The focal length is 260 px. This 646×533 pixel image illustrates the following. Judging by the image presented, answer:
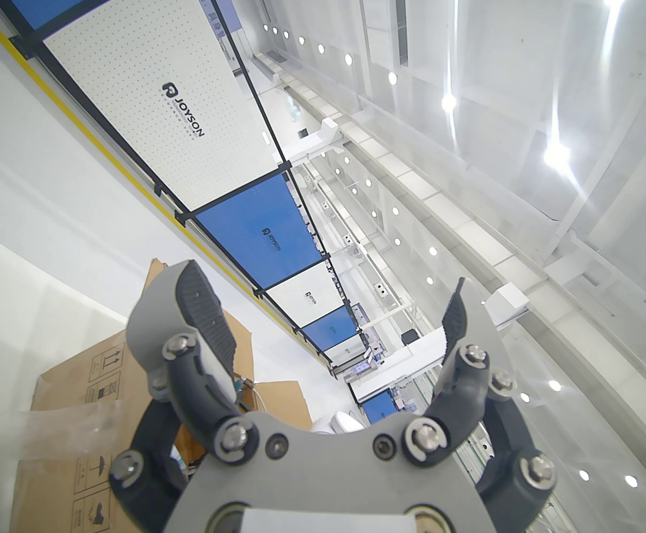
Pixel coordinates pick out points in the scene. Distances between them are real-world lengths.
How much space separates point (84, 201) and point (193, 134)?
92.7cm

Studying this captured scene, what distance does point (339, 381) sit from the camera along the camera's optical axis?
5.80 m

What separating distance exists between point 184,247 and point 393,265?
23.992 ft

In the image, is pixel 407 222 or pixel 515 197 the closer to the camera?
pixel 515 197

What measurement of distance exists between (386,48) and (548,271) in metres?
5.82

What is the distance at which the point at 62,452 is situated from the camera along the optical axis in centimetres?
23.2

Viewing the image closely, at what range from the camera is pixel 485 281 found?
5711 mm

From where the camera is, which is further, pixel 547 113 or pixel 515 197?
pixel 515 197

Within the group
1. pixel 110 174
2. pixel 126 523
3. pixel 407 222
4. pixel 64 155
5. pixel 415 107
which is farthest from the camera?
pixel 407 222

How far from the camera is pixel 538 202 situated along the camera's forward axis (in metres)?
4.57

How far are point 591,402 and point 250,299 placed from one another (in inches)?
251.26

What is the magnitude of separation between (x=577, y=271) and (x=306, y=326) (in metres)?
5.00

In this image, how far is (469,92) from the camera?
4644mm

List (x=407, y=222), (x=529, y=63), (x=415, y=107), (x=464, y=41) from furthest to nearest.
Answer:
(x=407, y=222)
(x=415, y=107)
(x=464, y=41)
(x=529, y=63)

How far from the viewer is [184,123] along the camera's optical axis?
189.1 cm

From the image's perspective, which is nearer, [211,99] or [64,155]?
[64,155]

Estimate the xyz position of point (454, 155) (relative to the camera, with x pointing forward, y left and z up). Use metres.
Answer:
(5.653, -2.988, 2.551)

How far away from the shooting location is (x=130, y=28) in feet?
4.92

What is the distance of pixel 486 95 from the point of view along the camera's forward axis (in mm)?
4419

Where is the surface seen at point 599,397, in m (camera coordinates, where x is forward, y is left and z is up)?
(3.982, -4.977, -2.365)

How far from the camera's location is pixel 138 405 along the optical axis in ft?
0.81

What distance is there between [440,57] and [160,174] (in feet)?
18.07

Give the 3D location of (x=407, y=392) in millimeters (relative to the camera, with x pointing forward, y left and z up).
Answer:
(6964, -2358, -3512)
